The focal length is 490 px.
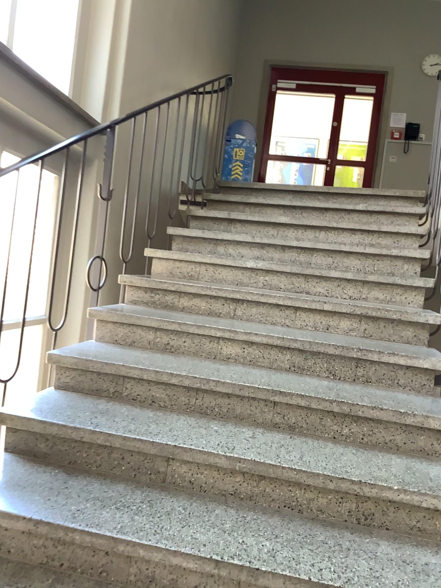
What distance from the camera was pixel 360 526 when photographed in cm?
151

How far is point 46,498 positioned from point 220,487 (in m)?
0.54

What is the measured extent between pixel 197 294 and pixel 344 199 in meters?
1.54

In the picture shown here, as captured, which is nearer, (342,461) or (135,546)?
(135,546)

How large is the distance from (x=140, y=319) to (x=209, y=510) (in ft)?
3.31

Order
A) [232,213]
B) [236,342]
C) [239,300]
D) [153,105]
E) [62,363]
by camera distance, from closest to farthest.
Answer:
[62,363]
[236,342]
[239,300]
[153,105]
[232,213]

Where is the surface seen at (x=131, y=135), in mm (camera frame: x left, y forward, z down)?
(587, 3236, -1005)

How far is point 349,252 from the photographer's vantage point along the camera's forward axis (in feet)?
9.66

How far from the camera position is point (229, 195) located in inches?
150

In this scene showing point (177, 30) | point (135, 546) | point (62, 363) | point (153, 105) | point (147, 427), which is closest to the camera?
point (135, 546)

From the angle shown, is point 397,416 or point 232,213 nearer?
point 397,416

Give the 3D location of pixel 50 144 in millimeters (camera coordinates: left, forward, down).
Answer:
(835, 2418, -706)

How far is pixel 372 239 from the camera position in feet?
10.0

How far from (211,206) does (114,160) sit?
2.92 feet

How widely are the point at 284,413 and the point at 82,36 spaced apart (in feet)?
8.06

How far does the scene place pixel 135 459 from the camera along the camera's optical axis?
5.41ft

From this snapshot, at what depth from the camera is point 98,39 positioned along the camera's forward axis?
2.95 meters

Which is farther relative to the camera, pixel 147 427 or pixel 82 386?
pixel 82 386

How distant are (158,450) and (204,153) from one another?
271 cm

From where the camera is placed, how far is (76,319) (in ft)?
7.93

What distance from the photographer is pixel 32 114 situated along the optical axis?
7.27 ft

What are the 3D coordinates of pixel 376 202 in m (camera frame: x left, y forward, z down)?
(-1.14, 3.55, -0.62)

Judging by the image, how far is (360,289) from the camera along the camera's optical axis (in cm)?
259
